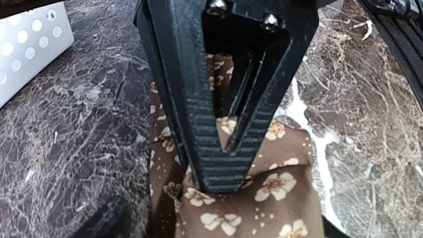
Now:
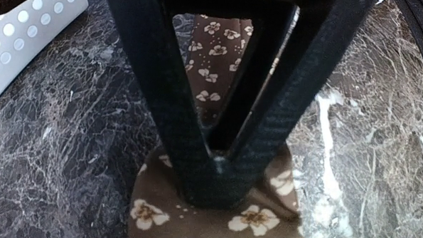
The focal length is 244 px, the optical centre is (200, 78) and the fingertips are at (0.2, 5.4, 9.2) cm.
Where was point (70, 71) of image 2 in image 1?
[54, 110]
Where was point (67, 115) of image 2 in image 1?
[52, 158]
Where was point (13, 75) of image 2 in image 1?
out of view
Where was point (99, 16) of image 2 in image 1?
[85, 53]
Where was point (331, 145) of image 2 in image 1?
[331, 184]
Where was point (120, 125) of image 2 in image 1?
[109, 171]
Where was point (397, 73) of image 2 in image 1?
[389, 107]
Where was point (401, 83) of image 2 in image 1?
[393, 116]
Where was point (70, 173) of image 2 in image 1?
[56, 221]
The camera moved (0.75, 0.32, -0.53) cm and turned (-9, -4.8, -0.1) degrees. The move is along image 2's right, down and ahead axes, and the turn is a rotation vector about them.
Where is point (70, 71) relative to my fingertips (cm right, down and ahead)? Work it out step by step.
Same point in image 1: (54, 110)
Lens distortion: too large to triangulate
Depth by eye ≈ 15.8 cm
Right of the camera ≈ -9.2 cm
Down from the camera ≈ -0.5 cm
Offset = (right, down, depth) − fingertips = (-9.2, -0.5, 15.8) − (0.2, 5.4, 9.2) = (-9.4, -5.9, 6.6) cm
If I closed now, would that point be between the fingertips? no
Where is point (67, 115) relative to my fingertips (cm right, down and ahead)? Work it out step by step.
Same point in image 1: (52, 158)
Lens distortion: too large to triangulate
Depth by eye ≈ 13.5 cm
Right of the camera ≈ -8.2 cm
Down from the camera ≈ 2.3 cm
Offset = (right, down, depth) − fingertips = (-8.2, 2.3, 13.5) − (0.2, 5.4, 9.2) = (-8.4, -3.1, 4.3) cm
If I closed now, would that point be between the fingertips? no
